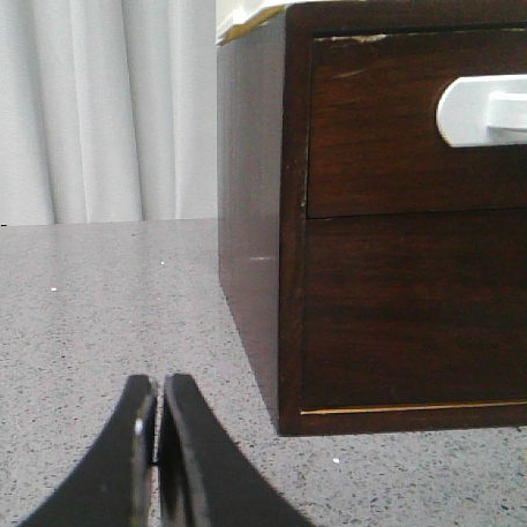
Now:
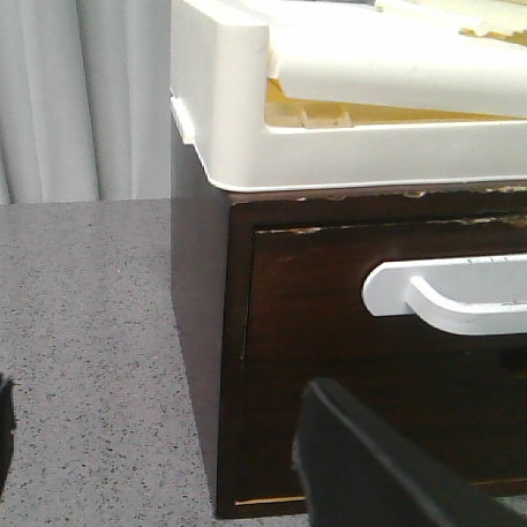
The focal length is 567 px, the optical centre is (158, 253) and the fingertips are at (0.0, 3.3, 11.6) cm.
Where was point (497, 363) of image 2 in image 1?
out of view
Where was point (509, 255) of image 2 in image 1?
out of view
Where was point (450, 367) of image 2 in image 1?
out of view
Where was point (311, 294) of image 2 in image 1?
[380, 121]
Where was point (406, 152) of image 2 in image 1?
out of view
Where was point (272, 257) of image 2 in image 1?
[334, 72]
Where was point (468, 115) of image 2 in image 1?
out of view
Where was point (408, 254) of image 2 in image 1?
[486, 68]
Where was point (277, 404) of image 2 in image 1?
[346, 271]
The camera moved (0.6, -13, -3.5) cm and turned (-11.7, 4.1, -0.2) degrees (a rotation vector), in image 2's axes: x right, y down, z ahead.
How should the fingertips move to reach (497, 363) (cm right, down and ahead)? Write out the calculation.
Same point in image 1: out of view, so can't triangulate
Depth ~ 30.9 cm
Right of the camera ~ 18.2 cm
Down from the camera ~ 5.9 cm
From the fingertips = (right, down, depth) - fingertips = (18.2, 5.9, 30.9) - (0.0, 3.3, 11.6) = (18.2, 2.6, 19.3) cm
Is that point where the fingertips would close? no
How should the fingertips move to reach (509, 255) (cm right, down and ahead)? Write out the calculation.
Same point in image 1: out of view, so can't triangulate
Depth ~ 27.7 cm
Right of the camera ~ 16.9 cm
Down from the camera ~ 0.1 cm
From the fingertips = (right, down, depth) - fingertips = (16.9, 0.1, 27.7) - (0.0, 3.3, 11.6) = (16.9, -3.2, 16.1) cm
Is that point where the fingertips would close? no
